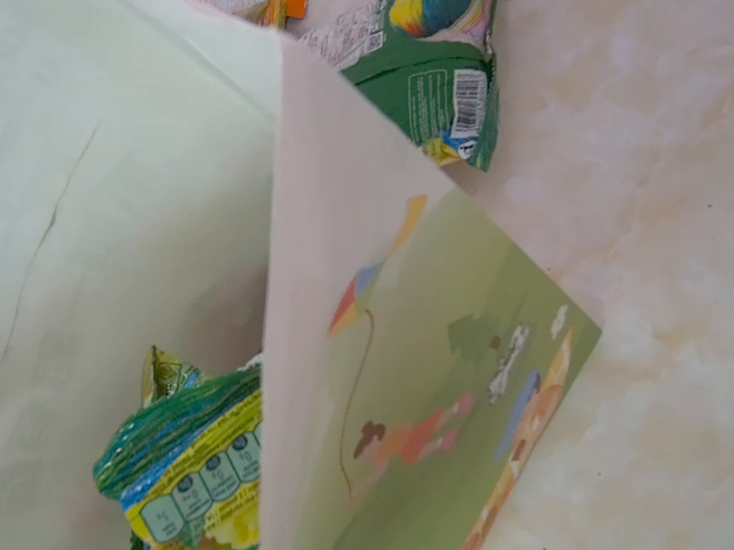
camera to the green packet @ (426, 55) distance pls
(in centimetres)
34.0 cm.

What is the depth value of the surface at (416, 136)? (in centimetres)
33.2 cm.

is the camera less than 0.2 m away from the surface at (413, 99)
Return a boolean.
False

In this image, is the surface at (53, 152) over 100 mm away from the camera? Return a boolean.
True

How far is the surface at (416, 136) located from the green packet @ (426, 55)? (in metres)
0.045 m.

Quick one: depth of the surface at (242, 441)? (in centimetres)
14.4 cm.

